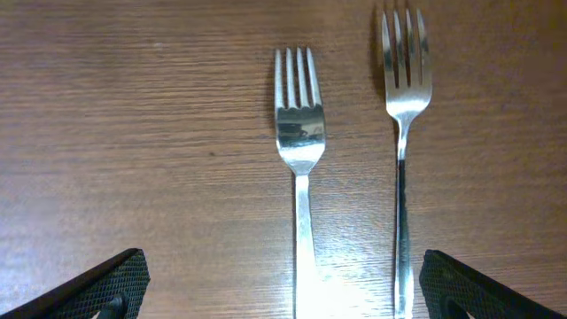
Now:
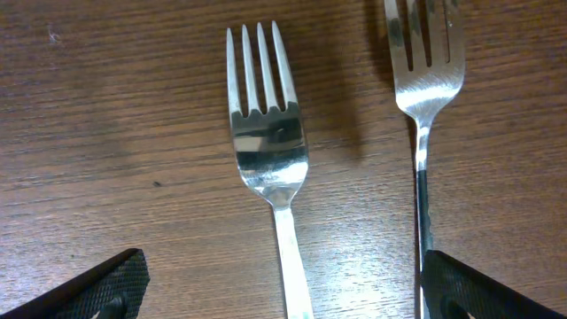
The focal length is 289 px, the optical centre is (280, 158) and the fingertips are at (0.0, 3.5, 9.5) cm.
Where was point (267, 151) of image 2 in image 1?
[299, 135]
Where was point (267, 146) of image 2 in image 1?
[299, 133]
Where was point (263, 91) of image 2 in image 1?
[299, 94]
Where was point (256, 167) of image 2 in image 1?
[290, 145]
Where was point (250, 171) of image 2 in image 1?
[286, 149]
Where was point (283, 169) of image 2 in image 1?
[308, 148]
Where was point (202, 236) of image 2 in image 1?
[239, 196]
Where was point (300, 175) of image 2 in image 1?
[318, 156]
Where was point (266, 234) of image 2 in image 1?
[286, 199]
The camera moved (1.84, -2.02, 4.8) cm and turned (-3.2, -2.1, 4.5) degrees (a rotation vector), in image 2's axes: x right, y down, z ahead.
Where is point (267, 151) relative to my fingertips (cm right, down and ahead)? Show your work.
Same point in image 1: (299, 135)
Lens distortion: small
With the camera's turn undone = (299, 135) rotated by (3.2, 2.1, -4.5) degrees = (307, 117)
Disparity in x = 307 - 267 = 40 px
Pixels from centre = 307 - 280 = 27 px
Depth = (focal length * move right - pixels from centre * move ahead) / disparity = (289 * 1.84 - 27 * 4.8) / 40 = (531.76 - 129.6) / 40 = 402.16 / 40 = 10.1 cm
Right of the camera = (x - centre x) * depth / focal length = (267 - 280) * 10.1 / 289 = -0.5 cm
Down from the camera = (y - centre y) * depth / focal length = (151 - 158) * 10.1 / 289 = -0.2 cm
From the fingertips = (right, down, depth) - fingertips = (-0.5, -0.2, 10.1) - (0.0, 3.5, 9.5) = (-0.5, -3.7, 0.6) cm
Between the fingers? no
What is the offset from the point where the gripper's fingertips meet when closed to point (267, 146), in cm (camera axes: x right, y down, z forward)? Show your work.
Same point in image 1: (299, 133)
Lens distortion: small
With the camera's turn undone = (299, 133) rotated by (3.2, 2.1, -4.5) degrees = (307, 115)
Disparity in x = 307 - 267 = 40 px
Pixels from centre = 307 - 280 = 27 px
Depth = (focal length * move right - pixels from centre * move ahead) / disparity = (289 * 1.84 - 27 * 4.8) / 40 = (531.76 - 129.6) / 40 = 402.16 / 40 = 10.1 cm
Right of the camera = (x - centre x) * depth / focal length = (267 - 280) * 10.1 / 289 = -0.5 cm
Down from the camera = (y - centre y) * depth / focal length = (146 - 158) * 10.1 / 289 = -0.4 cm
From the fingertips = (right, down, depth) - fingertips = (-0.5, -0.4, 10.1) - (0.0, 3.5, 9.5) = (-0.5, -3.9, 0.6) cm
Between the fingers? no
